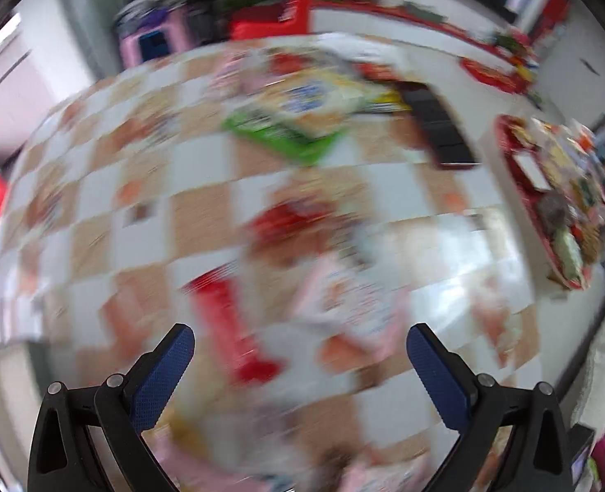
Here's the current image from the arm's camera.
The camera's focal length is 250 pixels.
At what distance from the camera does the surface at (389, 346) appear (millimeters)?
The distance between the lens and the surface at (389, 346) is 204 millimetres.
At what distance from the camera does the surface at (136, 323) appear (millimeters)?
The distance between the lens and the surface at (136, 323) is 187 millimetres.
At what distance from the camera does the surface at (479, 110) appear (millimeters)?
The distance between the lens and the surface at (479, 110) is 1353 millimetres.
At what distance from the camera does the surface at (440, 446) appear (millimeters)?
The distance between the lens and the surface at (440, 446) is 173 millimetres.
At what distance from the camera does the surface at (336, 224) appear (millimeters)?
The distance between the lens and the surface at (336, 224) is 237 millimetres.
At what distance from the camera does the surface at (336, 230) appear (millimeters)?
The distance between the lens and the surface at (336, 230) is 235 millimetres.
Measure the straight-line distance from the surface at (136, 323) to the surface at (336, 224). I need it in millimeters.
Taking depth into account, the surface at (136, 323) and the surface at (336, 224) are 210 millimetres apart.
